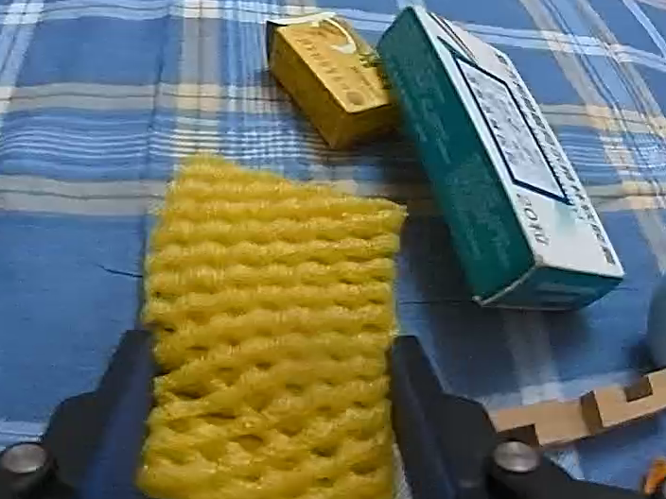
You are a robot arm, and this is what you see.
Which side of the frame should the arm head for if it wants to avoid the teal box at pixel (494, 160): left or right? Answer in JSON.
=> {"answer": "left"}
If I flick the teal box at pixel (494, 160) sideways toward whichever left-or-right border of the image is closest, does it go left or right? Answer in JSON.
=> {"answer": "right"}
